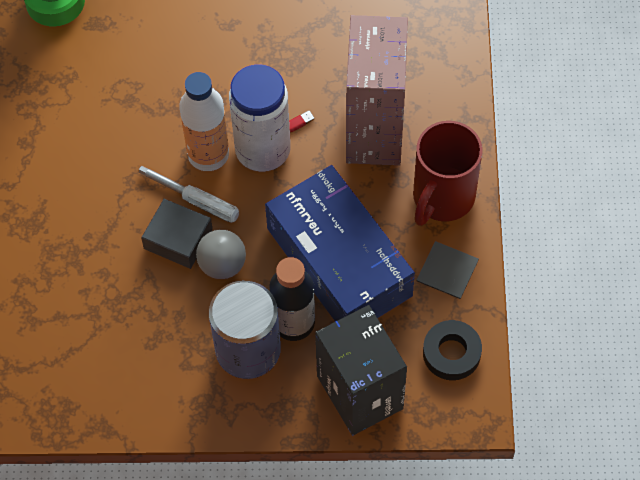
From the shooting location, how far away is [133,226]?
1.987 meters

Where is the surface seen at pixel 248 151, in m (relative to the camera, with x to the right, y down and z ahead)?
(-0.083, -0.103, 1.974)

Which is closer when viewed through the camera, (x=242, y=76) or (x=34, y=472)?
(x=242, y=76)

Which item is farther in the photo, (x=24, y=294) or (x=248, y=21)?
(x=248, y=21)

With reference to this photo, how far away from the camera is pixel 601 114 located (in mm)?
2779

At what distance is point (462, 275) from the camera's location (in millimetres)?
1949

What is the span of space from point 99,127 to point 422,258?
1.395 ft

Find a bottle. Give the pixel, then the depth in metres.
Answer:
(293, 299), 1.827 metres

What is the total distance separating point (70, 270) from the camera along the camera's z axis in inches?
77.26

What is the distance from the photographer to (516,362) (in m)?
2.586

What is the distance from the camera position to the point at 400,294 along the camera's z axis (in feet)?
6.275

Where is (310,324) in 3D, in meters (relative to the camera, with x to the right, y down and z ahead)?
(-0.011, 0.095, 1.902)

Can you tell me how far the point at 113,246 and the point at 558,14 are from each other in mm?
1167

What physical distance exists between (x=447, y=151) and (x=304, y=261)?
223 millimetres

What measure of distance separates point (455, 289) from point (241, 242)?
251mm

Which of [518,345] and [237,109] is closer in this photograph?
[237,109]

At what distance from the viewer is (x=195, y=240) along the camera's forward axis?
1942mm

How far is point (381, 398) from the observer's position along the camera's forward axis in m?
1.811
